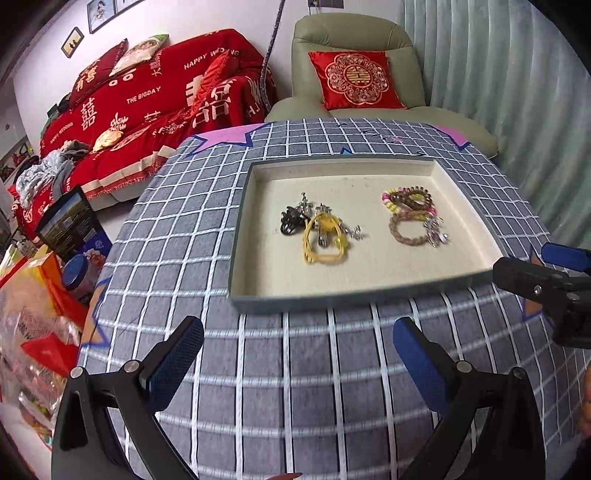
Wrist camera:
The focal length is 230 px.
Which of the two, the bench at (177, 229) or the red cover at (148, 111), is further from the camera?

red cover

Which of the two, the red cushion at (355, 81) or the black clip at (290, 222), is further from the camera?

red cushion

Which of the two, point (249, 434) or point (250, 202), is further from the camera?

point (250, 202)

